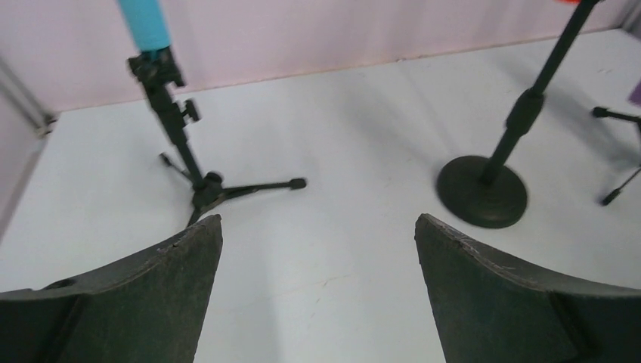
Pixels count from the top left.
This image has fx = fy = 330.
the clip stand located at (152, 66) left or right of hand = left
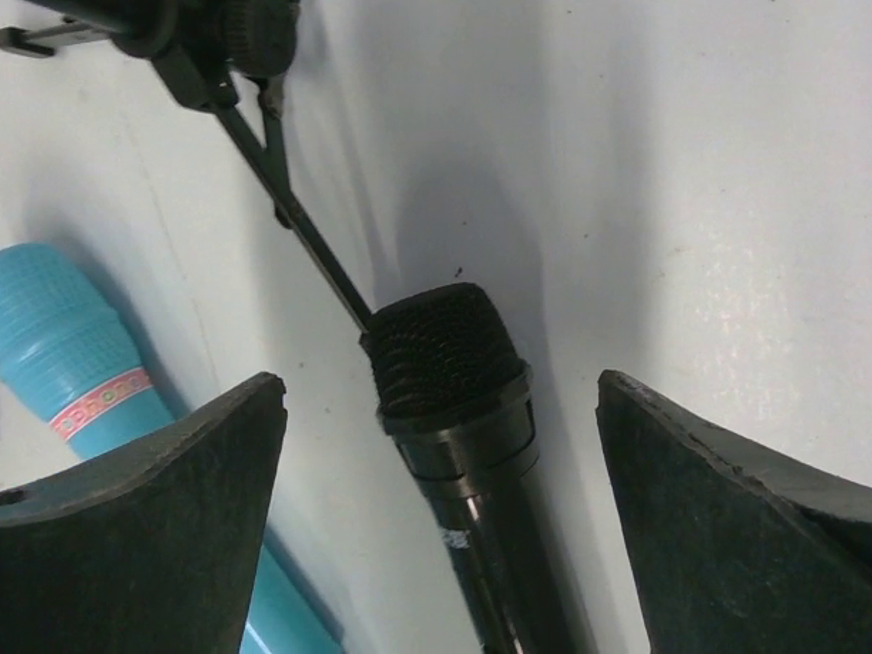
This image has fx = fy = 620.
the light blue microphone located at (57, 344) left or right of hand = left
